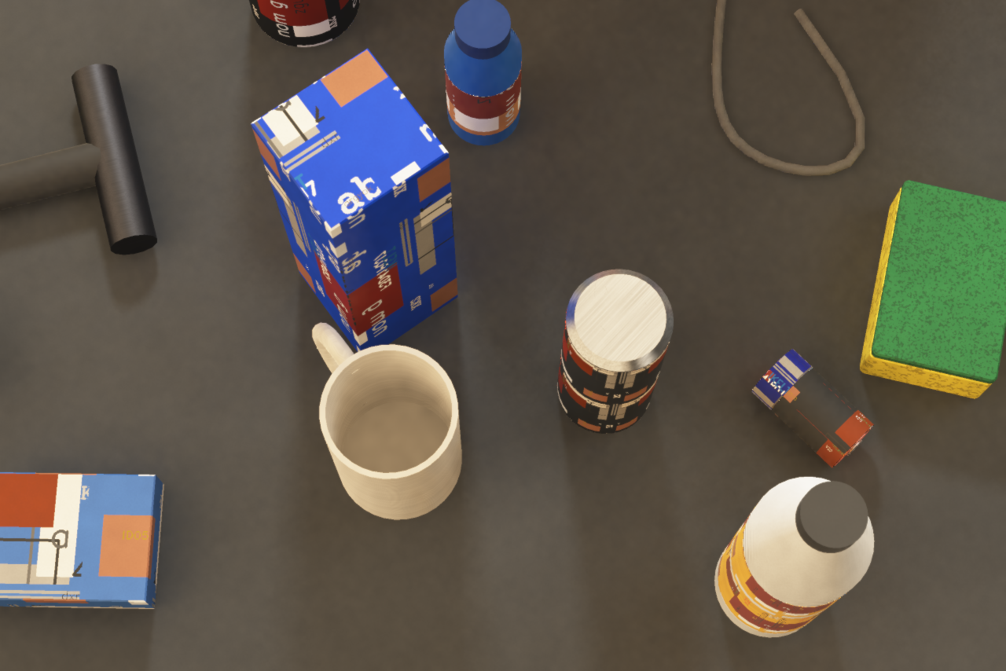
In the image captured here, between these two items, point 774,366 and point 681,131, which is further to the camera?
point 681,131

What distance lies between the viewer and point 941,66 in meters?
1.036

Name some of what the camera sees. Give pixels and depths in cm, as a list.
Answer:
- can (613, 350): 84.3 cm
- bottle (482, 73): 93.6 cm

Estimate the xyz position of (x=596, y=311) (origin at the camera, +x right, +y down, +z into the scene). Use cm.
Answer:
(4.6, -1.2, 84.8)

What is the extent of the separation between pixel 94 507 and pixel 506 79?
320 mm

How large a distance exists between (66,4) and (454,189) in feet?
0.866

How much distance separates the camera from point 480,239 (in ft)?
3.287

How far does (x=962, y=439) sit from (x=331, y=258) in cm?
37.7

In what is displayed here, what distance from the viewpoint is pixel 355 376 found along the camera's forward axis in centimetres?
89.6

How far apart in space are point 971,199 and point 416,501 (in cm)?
35.3

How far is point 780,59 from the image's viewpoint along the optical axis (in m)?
1.037

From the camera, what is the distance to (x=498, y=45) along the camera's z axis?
91.6 centimetres

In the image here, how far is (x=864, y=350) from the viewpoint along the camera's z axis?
97.2 cm

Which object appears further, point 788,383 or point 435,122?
point 435,122

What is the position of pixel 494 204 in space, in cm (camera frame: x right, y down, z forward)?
(-0.5, -7.6, 100.8)

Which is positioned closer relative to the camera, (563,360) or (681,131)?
(563,360)

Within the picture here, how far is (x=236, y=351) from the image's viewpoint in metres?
0.981

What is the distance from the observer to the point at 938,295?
37.51 inches
